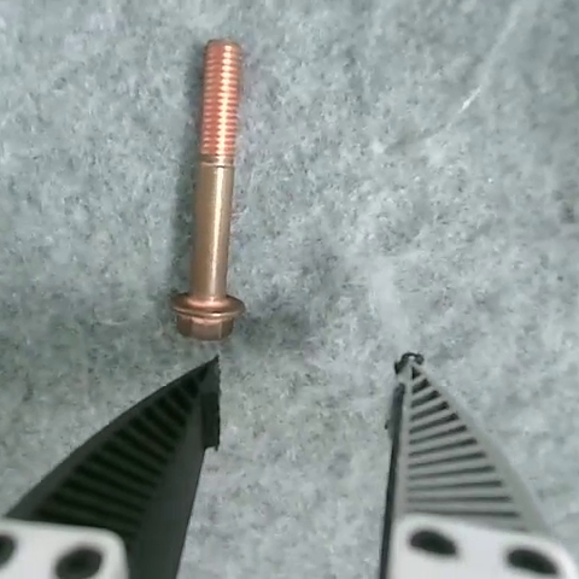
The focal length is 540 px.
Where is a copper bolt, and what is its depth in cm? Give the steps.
Location: (208, 313)
Edges: (208, 44), (208, 339)
Size in the image = 339 − 44 = 295 px
Physical size ≈ 7.4 cm
Distance from the camera = focal length × physical size ÷ size in the image = 540 × 7.4 ÷ 295 = 13.5 cm
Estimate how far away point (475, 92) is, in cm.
13.0
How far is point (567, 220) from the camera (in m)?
0.14
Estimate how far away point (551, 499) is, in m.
0.16
